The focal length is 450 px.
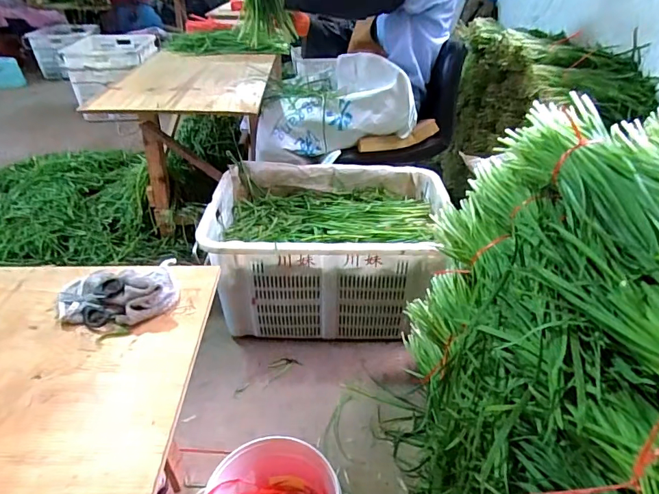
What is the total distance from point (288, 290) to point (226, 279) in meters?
0.169

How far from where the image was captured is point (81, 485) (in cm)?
45.2

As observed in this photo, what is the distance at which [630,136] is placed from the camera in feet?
2.525

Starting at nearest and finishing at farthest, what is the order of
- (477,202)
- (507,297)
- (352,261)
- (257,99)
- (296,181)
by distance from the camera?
(507,297) → (477,202) → (352,261) → (257,99) → (296,181)

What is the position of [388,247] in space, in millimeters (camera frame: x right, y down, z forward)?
(148, 1, 1125)

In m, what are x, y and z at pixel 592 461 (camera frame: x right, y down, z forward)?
(0.280, 0.229, 0.475)

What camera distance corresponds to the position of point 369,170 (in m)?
1.502

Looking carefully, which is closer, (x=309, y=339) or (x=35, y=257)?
(x=309, y=339)

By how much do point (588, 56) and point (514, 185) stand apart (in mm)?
1137

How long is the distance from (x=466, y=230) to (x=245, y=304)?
681 millimetres

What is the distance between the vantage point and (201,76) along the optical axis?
58.30 inches

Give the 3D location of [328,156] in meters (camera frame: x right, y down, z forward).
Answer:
(-0.004, -0.313, 1.536)

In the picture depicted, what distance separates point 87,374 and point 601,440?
59.2 centimetres

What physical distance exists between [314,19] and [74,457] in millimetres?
1603

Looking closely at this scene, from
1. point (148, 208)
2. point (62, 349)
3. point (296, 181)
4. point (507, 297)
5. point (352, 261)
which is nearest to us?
point (62, 349)

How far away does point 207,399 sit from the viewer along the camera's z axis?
1155 mm

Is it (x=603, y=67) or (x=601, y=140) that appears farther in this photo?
(x=603, y=67)

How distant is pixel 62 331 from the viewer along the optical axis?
24.78 inches

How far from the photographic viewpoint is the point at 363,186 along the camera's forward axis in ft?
4.975

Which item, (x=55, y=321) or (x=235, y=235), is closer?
(x=55, y=321)

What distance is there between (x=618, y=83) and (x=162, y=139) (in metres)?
1.571

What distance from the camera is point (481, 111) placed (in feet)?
6.054

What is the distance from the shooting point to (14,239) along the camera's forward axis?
68.35 inches
